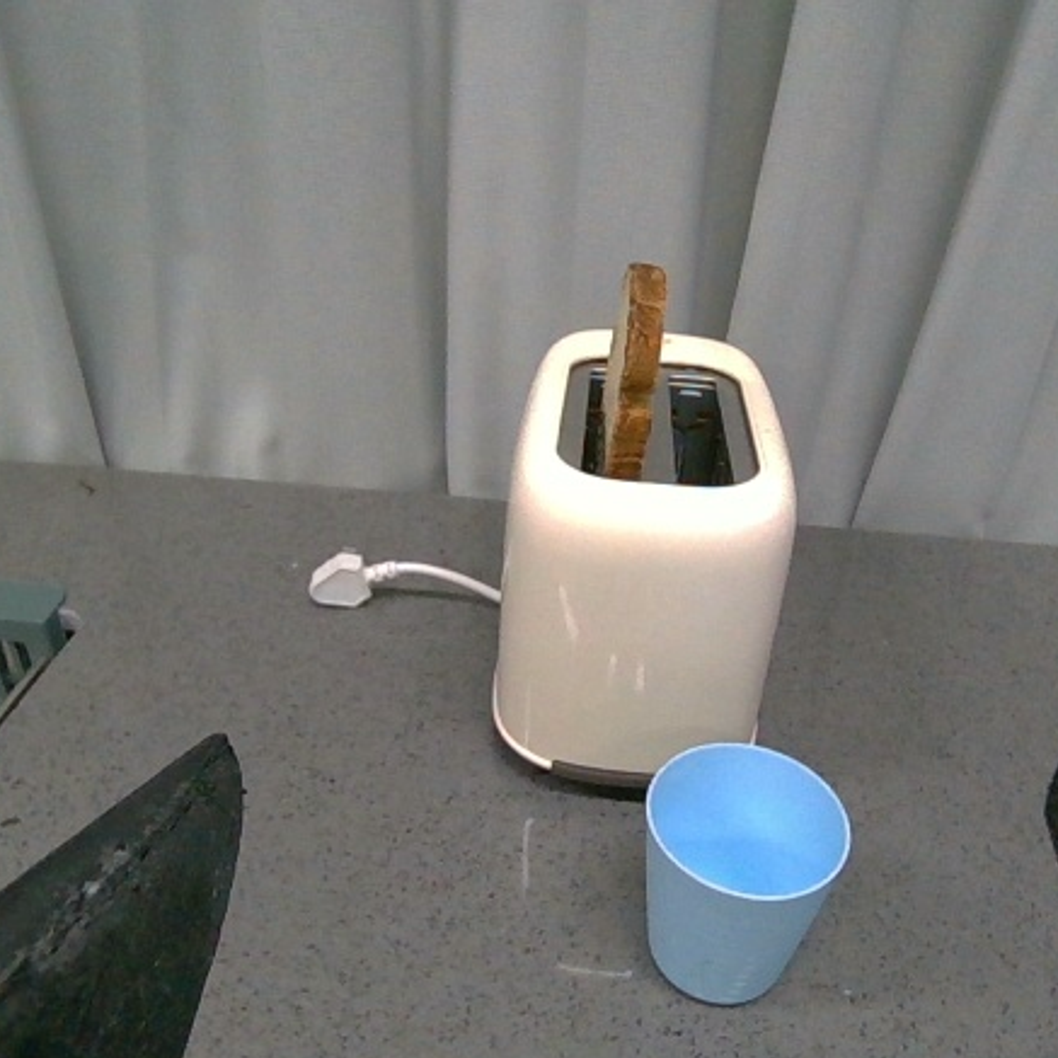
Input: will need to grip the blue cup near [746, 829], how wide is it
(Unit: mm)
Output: 72 mm
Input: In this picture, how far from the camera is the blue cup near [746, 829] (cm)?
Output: About 42 cm from the camera.
